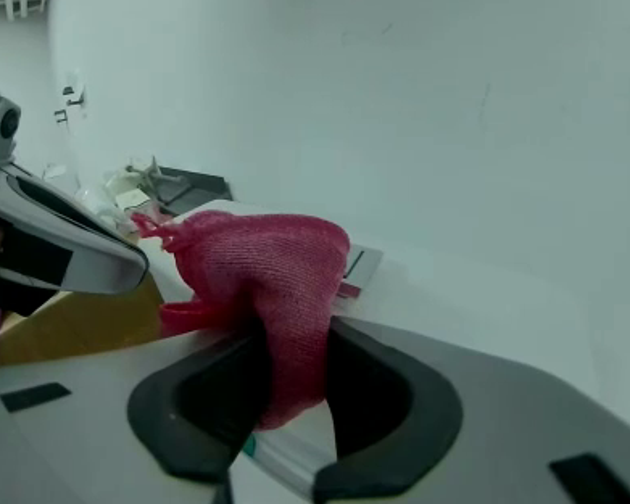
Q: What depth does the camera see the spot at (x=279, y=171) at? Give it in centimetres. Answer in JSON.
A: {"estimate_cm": 34.5}
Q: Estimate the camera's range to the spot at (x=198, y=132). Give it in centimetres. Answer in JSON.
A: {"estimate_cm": 40.7}
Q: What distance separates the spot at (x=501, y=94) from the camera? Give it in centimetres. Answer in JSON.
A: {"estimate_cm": 15.6}
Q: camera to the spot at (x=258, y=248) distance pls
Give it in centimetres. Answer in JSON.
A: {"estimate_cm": 9.6}
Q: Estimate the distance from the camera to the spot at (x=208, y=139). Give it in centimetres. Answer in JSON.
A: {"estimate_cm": 39.9}
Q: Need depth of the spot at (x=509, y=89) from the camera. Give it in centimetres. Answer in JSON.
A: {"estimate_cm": 15.0}
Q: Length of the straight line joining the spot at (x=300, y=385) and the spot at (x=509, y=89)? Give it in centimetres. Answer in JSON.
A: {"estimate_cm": 26.7}
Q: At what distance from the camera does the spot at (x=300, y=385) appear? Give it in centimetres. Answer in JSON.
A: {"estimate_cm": 9.8}
